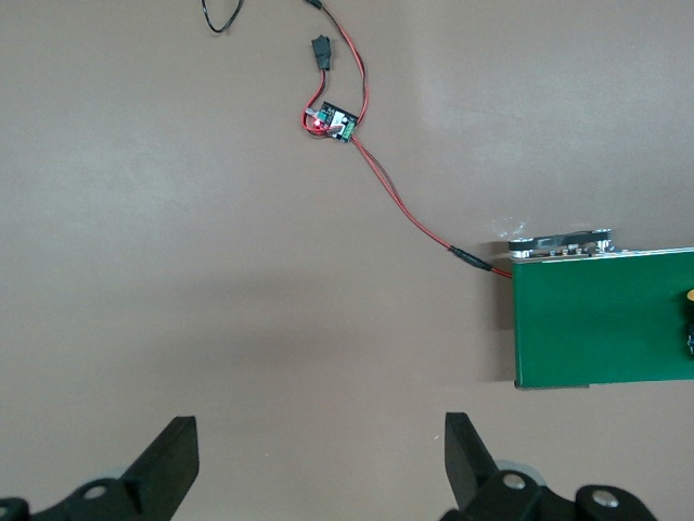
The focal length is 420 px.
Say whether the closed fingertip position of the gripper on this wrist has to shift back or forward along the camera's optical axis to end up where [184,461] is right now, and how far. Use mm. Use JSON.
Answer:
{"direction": "back", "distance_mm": 26}

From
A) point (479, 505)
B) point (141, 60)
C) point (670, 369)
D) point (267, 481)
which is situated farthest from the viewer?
point (267, 481)

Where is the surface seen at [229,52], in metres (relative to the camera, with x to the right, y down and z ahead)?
(-0.154, -0.271, 0.532)

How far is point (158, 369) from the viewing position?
616mm

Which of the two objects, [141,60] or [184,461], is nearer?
[184,461]

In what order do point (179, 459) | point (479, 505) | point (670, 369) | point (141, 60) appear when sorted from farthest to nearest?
point (141, 60), point (670, 369), point (179, 459), point (479, 505)

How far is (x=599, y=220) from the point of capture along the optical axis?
0.521 m

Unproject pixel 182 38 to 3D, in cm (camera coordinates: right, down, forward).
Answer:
(-21.5, -29.1, 53.5)

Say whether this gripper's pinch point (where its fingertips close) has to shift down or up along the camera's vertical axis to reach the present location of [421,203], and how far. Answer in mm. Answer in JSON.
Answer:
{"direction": "up", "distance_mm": 141}

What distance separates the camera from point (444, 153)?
52.7 cm

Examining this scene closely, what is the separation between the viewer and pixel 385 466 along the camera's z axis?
23.80 inches

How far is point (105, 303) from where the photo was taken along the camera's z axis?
60.7cm

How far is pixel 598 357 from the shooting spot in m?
0.475

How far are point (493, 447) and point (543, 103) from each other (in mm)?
458

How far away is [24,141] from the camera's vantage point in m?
0.579

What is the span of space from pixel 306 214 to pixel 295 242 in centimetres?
4.1

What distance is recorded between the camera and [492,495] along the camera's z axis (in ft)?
0.326

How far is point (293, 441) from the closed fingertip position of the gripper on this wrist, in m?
0.495

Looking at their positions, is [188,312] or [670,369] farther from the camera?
[188,312]

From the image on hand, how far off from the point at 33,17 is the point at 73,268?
1.095ft

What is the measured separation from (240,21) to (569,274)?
1.644 ft

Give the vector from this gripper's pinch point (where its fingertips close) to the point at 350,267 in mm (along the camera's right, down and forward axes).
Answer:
(11, -59, 398)

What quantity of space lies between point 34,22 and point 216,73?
254 mm

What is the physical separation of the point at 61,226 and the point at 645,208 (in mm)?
780

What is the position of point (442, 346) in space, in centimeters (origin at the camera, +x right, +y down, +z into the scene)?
(12.5, 11.0, 56.7)

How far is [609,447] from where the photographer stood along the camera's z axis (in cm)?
56.7

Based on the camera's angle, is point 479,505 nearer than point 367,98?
Yes
